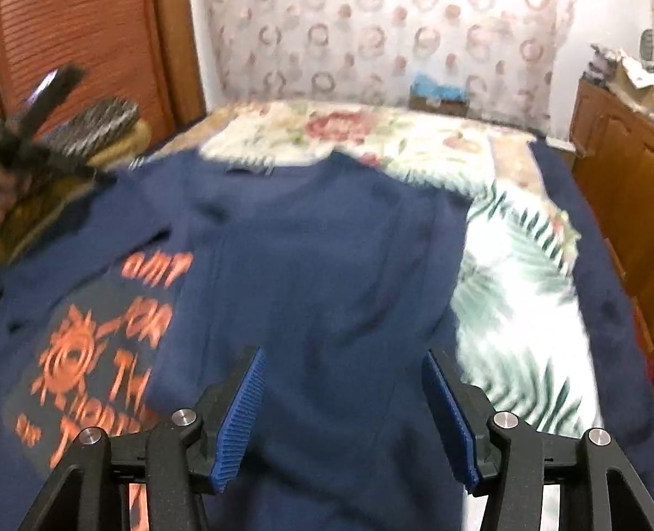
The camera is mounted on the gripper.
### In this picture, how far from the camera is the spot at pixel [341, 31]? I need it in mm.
1645 mm.

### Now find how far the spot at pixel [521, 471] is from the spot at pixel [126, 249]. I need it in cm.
29 cm.

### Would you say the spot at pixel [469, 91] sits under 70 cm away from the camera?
No.

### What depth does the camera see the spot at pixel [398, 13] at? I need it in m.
1.49 m.

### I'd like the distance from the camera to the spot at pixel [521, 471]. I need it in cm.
5 cm.

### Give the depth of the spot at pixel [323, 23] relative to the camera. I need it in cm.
163 cm.

